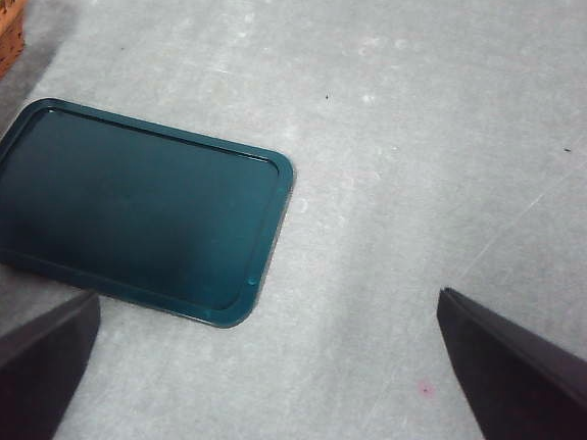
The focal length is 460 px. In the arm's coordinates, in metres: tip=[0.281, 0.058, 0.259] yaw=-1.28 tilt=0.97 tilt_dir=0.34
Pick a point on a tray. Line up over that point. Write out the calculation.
Tray: pixel (128, 205)
Where the gripper would land: (289, 428)
Gap right in the picture ≈ -0.136 m
Gap up in the picture ≈ 0.169 m
Picture right, in the arm's axes = (cos(yaw), sin(yaw)) = (cos(-1.28), sin(-1.28)) = (0.287, -0.958)
Picture up, in the arm's axes = (-sin(yaw), cos(yaw)) = (0.958, 0.287)
Move = gap right * picture right + gap up * picture up = -0.136 * (0.287, -0.958) + 0.169 * (0.958, 0.287) = (0.123, 0.179) m
Goal = tip + move = (0.281, 0.058) + (0.123, 0.179) = (0.404, 0.237) m
Length of the move = sqrt(0.123^2 + 0.179^2) = 0.217 m
Lined up already (within 0.02 m)? 0.217 >= 0.02, so no
